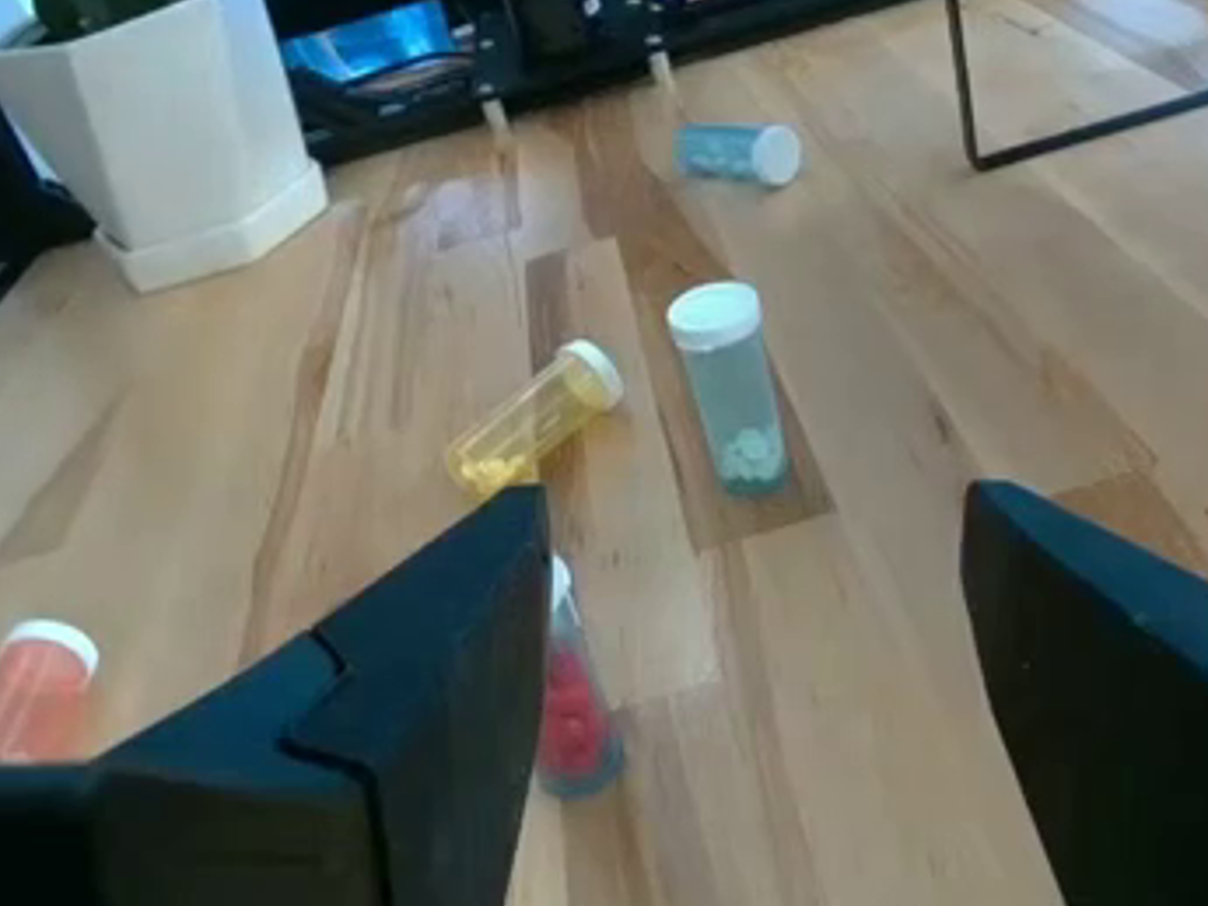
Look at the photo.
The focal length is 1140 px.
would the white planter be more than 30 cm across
no
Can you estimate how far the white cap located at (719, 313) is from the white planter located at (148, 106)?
around 37.3 cm
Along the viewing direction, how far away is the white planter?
around 55.5 cm
